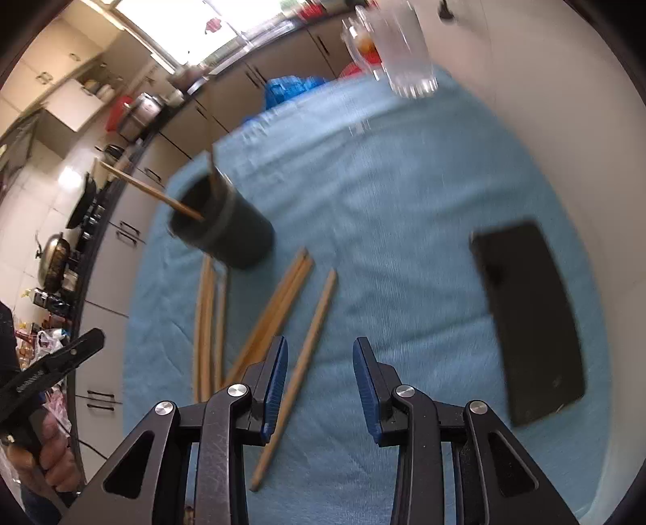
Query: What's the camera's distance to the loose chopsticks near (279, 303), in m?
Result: 0.24 m
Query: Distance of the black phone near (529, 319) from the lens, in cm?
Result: 13 cm
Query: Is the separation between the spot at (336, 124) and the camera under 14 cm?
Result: no
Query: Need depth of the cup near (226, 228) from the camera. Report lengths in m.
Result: 0.22 m
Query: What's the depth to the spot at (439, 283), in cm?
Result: 19 cm
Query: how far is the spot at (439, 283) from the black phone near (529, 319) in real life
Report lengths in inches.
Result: 3 in
